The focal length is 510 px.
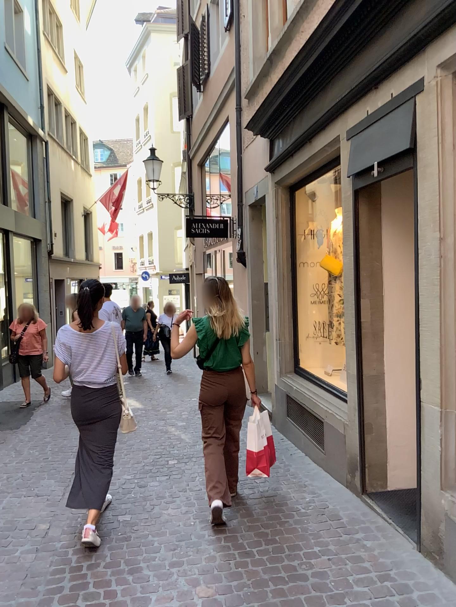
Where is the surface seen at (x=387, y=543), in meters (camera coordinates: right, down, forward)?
(0.89, 1.36, 2.86)

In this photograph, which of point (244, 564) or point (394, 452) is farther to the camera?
point (394, 452)

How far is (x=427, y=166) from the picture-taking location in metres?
2.52

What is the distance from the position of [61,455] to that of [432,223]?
12.8ft

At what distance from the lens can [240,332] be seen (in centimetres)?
352

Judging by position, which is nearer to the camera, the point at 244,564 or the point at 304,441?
the point at 244,564

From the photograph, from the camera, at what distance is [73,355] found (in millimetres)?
3215

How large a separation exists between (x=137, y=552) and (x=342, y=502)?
4.57ft

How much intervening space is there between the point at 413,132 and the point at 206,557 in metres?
2.58

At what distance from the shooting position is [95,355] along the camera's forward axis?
3.23 m

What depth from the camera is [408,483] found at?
11.7ft

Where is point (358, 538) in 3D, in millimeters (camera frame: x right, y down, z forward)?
(752, 1373, 2934)

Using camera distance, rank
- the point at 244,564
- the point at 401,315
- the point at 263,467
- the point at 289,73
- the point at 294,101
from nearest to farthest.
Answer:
the point at 244,564, the point at 401,315, the point at 263,467, the point at 289,73, the point at 294,101

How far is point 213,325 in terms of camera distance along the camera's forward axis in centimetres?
344

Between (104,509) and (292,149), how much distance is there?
3.33 metres

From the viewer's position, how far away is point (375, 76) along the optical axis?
9.85ft

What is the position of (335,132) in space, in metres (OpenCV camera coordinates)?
(0.76, -1.21, 3.63)

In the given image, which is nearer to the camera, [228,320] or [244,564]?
[244,564]

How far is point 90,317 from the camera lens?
321 centimetres

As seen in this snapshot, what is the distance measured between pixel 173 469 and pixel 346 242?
241cm

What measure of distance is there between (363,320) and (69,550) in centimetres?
241

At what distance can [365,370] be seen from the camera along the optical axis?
3.59 m

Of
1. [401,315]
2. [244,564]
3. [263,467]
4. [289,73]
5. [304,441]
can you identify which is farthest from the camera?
[304,441]
